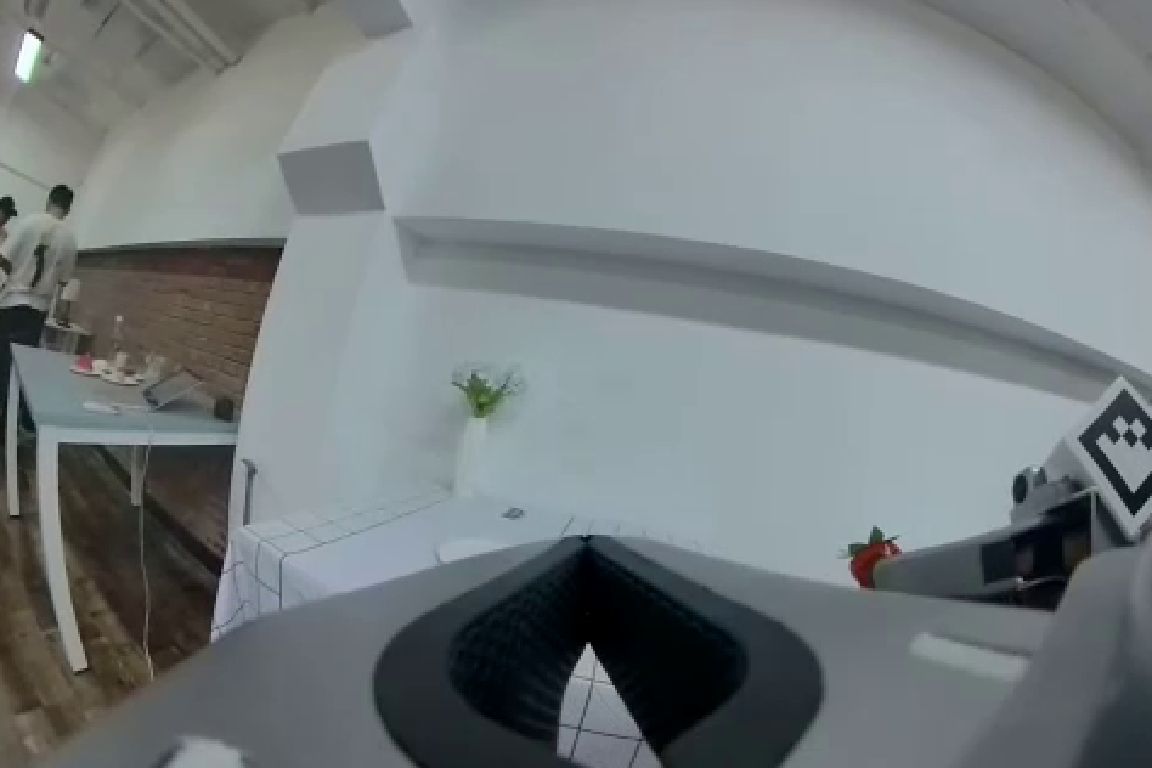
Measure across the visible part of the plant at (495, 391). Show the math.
Physical size: about 15.3 cm
Edges: (460, 391), (521, 391)
Size in pixels = 521 - 460 = 61 px
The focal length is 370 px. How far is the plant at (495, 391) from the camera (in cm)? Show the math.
Distance = focal length * physical size / size in pixels = 370 * 15.3 / 61 = 92.8 cm
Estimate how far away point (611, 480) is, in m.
0.952
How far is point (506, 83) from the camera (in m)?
1.017
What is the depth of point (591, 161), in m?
0.933
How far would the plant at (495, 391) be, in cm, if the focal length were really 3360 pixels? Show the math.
Distance = focal length * physical size / size in pixels = 3360 * 15.3 / 61 = 842.8 cm
